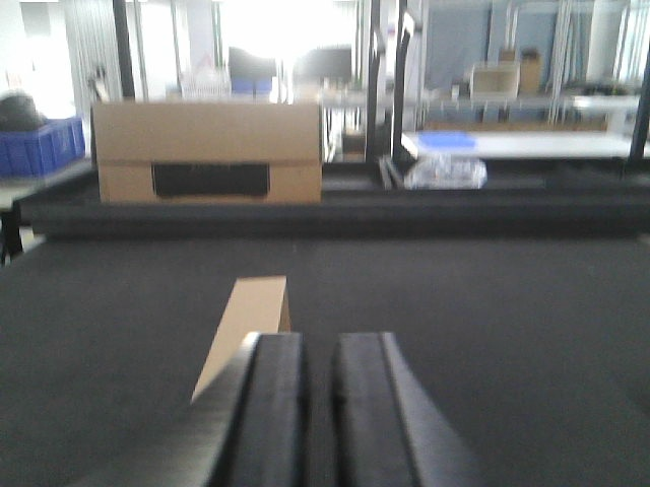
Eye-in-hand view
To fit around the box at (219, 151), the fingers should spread 21 centimetres.
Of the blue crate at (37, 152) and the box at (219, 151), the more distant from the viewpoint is the blue crate.
